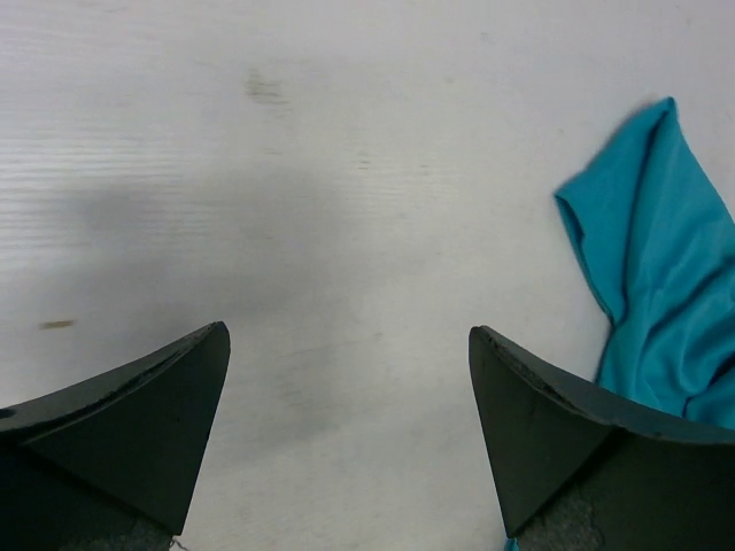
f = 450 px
**Question:** Horizontal alignment with the deep teal soft cloth t-shirt at (647, 218) requires moving which way, left or right?
**Answer:** Right, no doubt.

**Question:** Does the TCP fall short of the deep teal soft cloth t-shirt at (647, 218) after 30 centimetres along its heading? Yes or no?
**Answer:** no

